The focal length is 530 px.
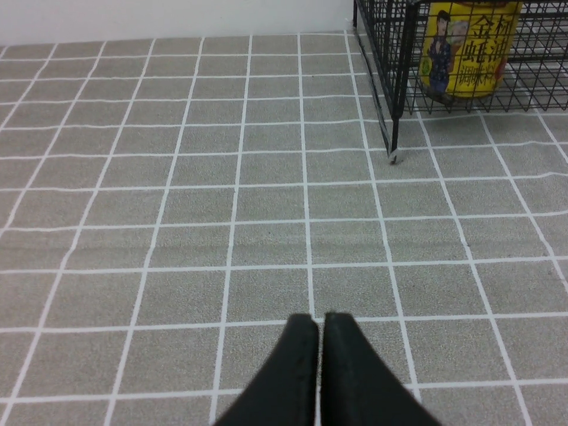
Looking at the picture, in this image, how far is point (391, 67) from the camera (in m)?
0.38

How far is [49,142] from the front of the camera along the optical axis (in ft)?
1.34

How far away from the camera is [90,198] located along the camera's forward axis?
0.36 meters

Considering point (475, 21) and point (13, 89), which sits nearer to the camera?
point (475, 21)

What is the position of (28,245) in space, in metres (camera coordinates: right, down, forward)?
(-0.152, 0.020, 0.327)

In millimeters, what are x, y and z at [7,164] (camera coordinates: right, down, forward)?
(-195, -34, 389)

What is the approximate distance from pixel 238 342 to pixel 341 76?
11.34 inches

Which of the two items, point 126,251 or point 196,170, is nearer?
point 126,251

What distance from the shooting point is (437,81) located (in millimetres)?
356

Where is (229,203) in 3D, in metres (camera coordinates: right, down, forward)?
(-0.036, -0.006, 0.352)

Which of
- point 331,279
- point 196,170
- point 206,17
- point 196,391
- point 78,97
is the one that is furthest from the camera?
point 206,17

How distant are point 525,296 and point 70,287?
9.85 inches

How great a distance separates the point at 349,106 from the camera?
0.44 metres

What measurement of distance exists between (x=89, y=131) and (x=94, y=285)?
0.16 metres

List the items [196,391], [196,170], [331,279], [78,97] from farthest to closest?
[78,97]
[196,170]
[331,279]
[196,391]

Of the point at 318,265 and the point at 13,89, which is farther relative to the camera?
the point at 13,89

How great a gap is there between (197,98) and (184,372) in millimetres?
261

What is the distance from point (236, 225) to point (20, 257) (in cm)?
12.6

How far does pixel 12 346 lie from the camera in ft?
0.90

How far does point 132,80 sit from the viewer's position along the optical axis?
479mm

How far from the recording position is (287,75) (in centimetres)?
48.0

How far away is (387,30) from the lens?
0.39 metres

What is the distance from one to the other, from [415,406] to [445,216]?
273mm
